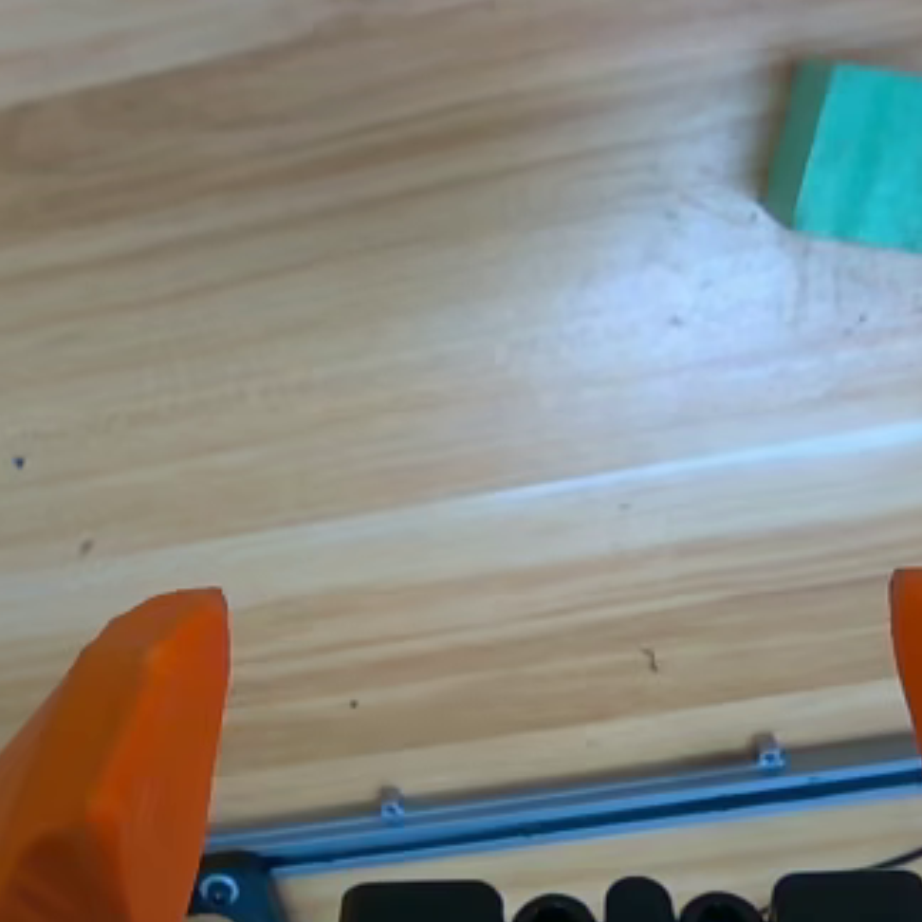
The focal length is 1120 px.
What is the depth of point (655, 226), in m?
0.321
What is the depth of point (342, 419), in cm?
34.9
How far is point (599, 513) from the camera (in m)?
0.359
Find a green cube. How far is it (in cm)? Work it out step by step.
Position in the image: (883, 155)
Opposite edges: (859, 242), (887, 70)
Size in pixels = √((887 − 859)² + (242 − 70)²) = 174 px
True size ≈ 4.0 cm
Distance = focal length × true size / size in pixels = 1120 × 4.0 / 174 = 25.7 cm
